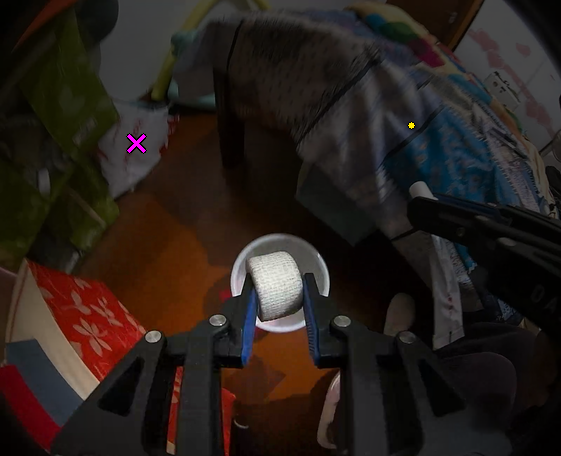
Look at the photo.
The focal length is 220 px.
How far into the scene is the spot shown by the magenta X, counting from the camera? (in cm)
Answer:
Roughly 50.7 cm.
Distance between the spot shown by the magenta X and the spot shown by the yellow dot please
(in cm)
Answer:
Roughly 68.3 cm.
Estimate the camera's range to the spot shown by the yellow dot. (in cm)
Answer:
Roughly 22.9 cm.
